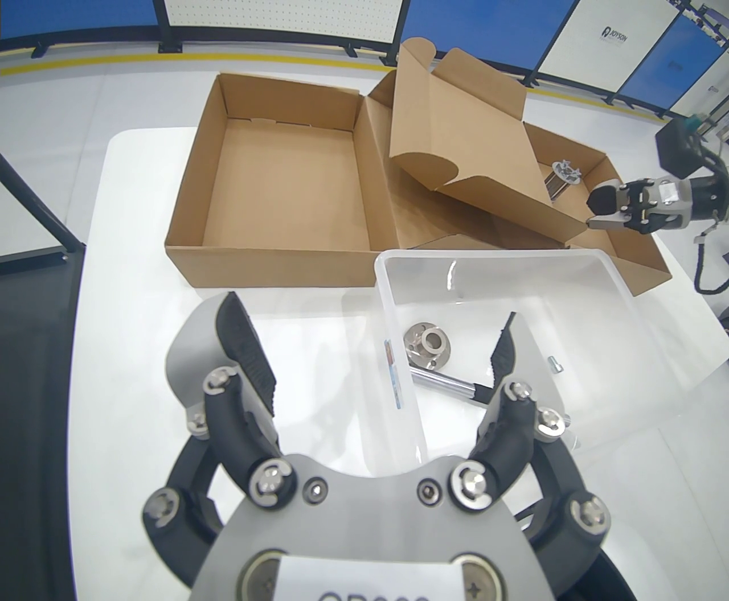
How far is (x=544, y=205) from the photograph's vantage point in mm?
294

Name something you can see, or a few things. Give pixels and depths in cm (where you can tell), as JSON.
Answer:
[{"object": "clear plastic bin", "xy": [570, 320]}, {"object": "pegboard", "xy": [272, 16], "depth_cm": 146.0}]

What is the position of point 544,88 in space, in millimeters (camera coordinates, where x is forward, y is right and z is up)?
(2228, 1637, 1880)

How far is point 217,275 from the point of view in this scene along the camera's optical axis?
28.6 centimetres

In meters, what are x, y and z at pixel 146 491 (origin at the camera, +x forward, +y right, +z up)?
(0.220, -0.183, -0.163)

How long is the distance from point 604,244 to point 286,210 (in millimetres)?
573

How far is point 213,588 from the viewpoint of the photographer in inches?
1.92

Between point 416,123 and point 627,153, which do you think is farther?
point 627,153

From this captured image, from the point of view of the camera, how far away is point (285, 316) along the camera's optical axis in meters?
0.31

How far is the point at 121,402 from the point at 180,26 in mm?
2158

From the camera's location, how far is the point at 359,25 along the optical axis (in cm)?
158.2

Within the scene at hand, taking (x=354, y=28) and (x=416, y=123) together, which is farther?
(x=354, y=28)

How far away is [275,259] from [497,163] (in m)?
0.35

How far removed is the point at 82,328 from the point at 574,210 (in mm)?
772

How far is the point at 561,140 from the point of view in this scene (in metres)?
0.52

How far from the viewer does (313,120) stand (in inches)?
17.24

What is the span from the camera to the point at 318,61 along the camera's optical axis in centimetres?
162.8

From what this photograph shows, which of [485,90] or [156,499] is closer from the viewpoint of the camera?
[156,499]
